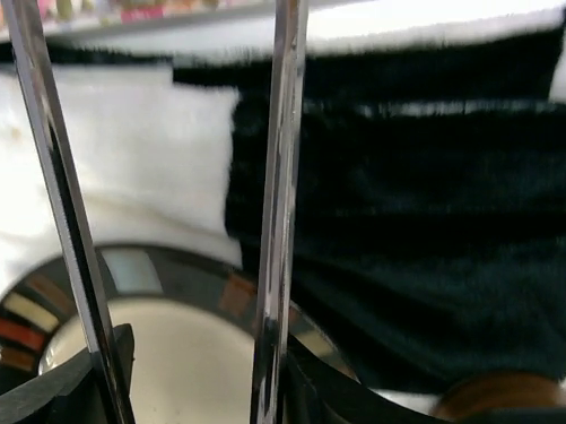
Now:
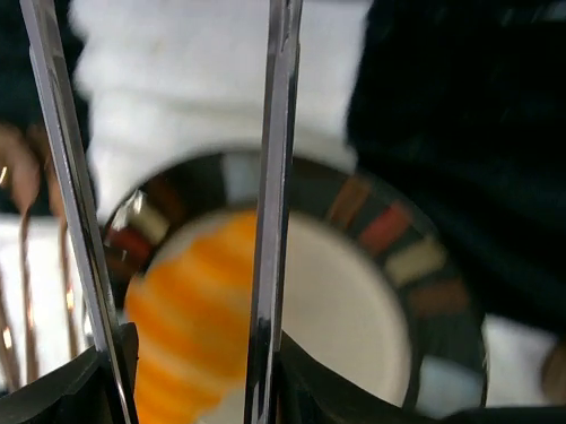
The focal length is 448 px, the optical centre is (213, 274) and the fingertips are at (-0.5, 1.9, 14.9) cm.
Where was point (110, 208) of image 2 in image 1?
out of view
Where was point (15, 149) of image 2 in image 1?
out of view
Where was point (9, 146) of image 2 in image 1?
out of view
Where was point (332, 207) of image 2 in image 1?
[221, 302]
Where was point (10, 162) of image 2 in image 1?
out of view
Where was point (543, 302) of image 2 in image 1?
[426, 368]
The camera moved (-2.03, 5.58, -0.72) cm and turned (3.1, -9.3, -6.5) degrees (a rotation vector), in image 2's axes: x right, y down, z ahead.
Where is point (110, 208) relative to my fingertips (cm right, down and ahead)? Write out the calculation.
Match in image 1: out of view, so can't triangulate
Depth ≈ 27.6 cm
Right of the camera = (x − centre x) × depth ÷ focal length = (110 − 213) × 27.6 ÷ 448 = -6.3 cm
Down from the camera = (y − centre y) × depth ÷ focal length = (208 − 274) × 27.6 ÷ 448 = -4.1 cm
From the fingertips = (right, down, depth) − fingertips = (-6.3, -4.1, 27.6) − (-0.5, 1.9, 14.9) = (-5.8, -6.0, 12.7) cm
Between the fingers? no
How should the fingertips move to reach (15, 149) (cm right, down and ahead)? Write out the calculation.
Match in image 1: out of view, so can't triangulate
Depth ≈ 27.5 cm
Right of the camera = (x − centre x) × depth ÷ focal length = (15 − 213) × 27.5 ÷ 448 = -12.2 cm
Down from the camera = (y − centre y) × depth ÷ focal length = (149 − 274) × 27.5 ÷ 448 = -7.7 cm
From the fingertips = (right, down, depth) − fingertips = (-12.2, -7.7, 27.5) − (-0.5, 1.9, 14.9) = (-11.7, -9.6, 12.6) cm
Between the fingers? no
